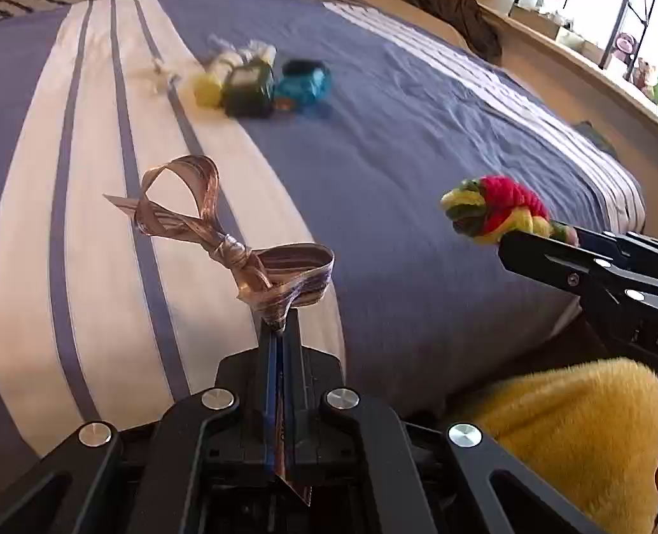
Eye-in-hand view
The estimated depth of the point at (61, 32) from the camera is 45.2 cm.
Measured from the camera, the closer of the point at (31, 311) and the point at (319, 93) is the point at (31, 311).
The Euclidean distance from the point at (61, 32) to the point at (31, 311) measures 57.5 cm.
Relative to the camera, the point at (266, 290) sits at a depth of 11.9 cm.
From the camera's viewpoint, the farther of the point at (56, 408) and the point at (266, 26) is the point at (266, 26).
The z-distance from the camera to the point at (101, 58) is 38.9 cm.
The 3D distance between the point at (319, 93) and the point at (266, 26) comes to 36.9 cm.
